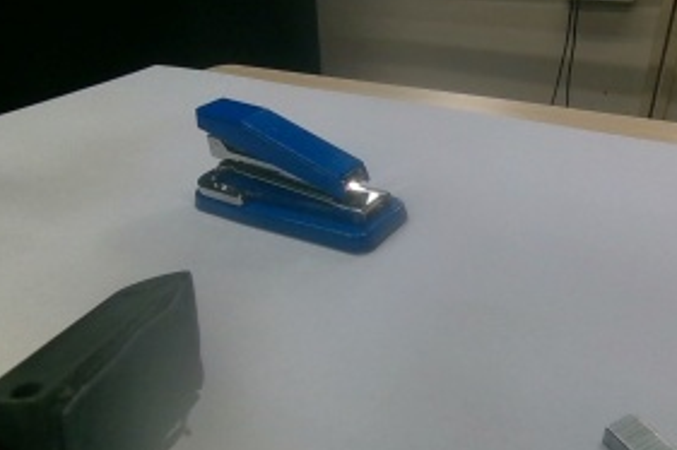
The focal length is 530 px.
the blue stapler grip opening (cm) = 5.7
